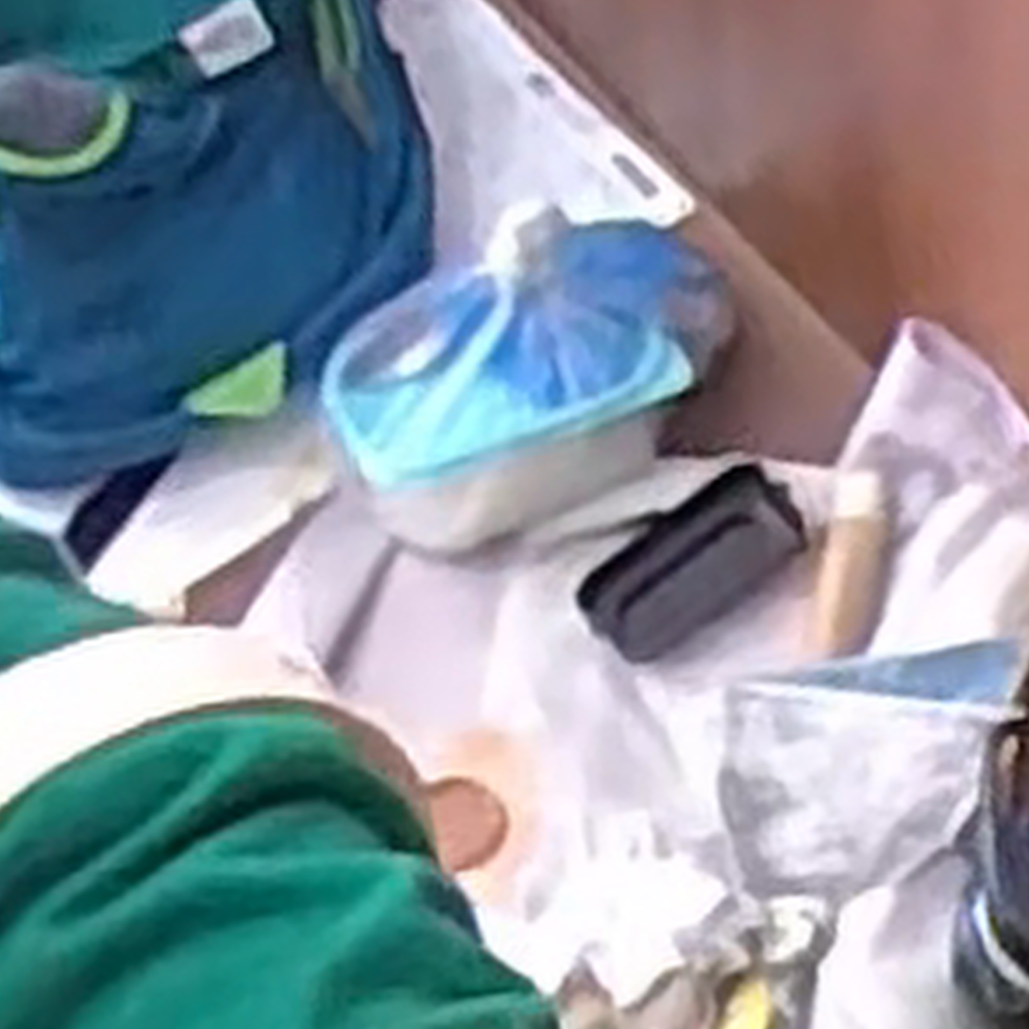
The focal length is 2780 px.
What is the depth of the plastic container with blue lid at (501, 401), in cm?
130.6
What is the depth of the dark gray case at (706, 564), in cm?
129.1
